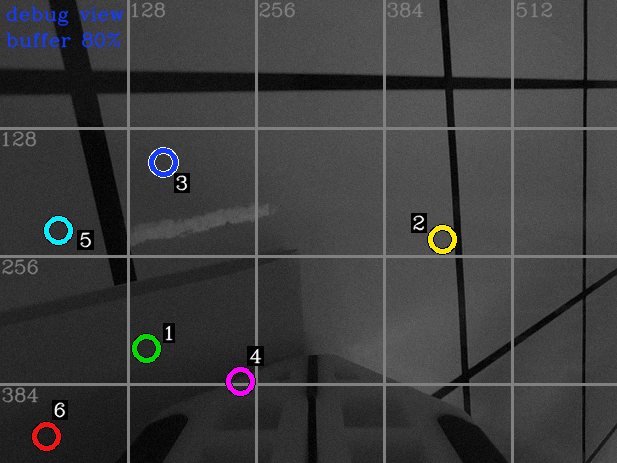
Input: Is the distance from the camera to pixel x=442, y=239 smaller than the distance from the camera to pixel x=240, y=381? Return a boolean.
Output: False
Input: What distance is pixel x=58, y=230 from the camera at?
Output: 64 mm
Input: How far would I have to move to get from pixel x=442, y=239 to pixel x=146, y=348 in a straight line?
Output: 91 mm
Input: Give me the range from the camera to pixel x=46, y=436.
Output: 64 mm
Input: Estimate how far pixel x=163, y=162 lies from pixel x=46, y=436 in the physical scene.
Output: 52 mm
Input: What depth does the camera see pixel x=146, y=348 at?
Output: 71 mm
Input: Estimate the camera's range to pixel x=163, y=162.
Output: 73 mm
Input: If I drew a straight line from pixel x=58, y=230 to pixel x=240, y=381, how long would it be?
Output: 43 mm
